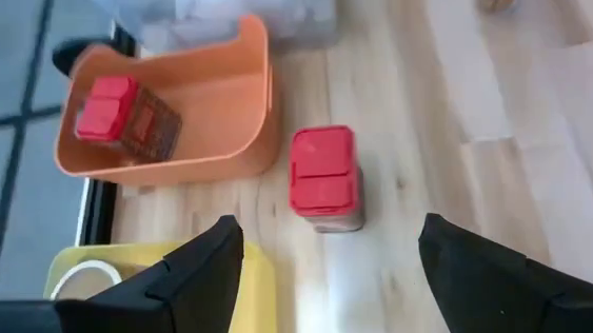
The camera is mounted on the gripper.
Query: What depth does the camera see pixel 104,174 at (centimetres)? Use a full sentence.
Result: From where the picture was taken, pixel 104,174 is about 30.5 cm away.
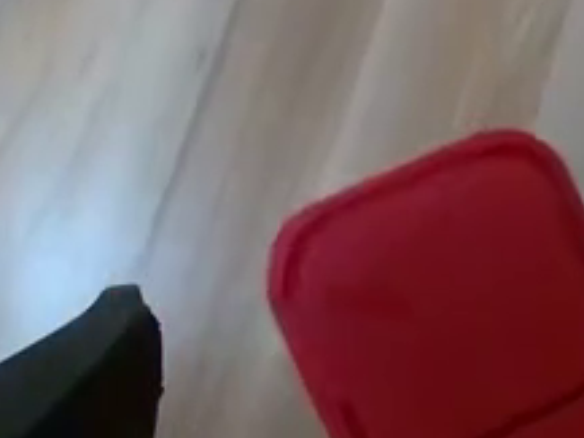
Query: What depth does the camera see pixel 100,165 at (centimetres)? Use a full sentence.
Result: From where the picture was taken, pixel 100,165 is about 20.7 cm away.
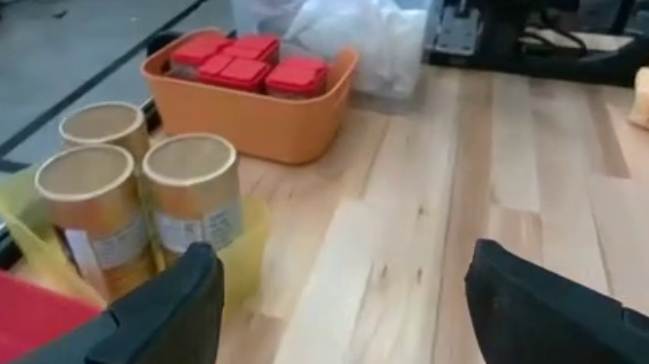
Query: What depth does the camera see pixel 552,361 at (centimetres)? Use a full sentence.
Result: From where the picture was taken, pixel 552,361 is about 7.7 cm away.
